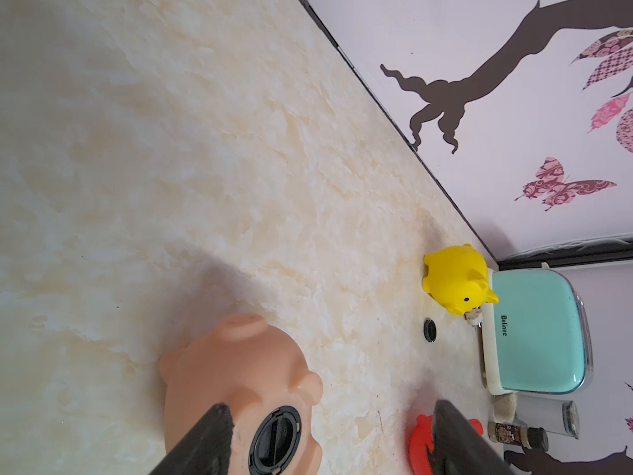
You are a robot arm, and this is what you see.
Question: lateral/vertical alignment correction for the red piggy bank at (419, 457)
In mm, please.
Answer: right by 131, down by 348

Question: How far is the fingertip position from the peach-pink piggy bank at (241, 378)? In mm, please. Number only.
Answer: 106

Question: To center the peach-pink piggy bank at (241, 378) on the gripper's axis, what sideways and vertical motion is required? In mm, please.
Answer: left by 54, down by 60

